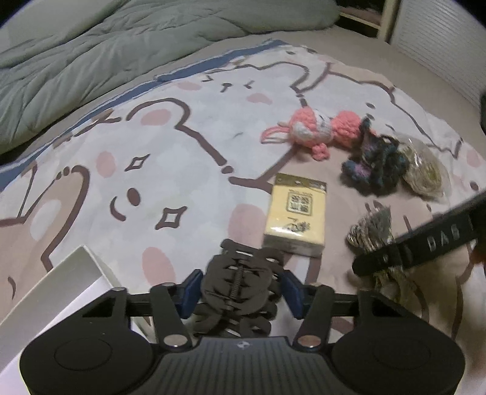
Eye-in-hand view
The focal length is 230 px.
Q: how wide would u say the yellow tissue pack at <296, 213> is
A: 2.0 inches, roughly.
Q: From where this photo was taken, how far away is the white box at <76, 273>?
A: That's 6.3 inches.
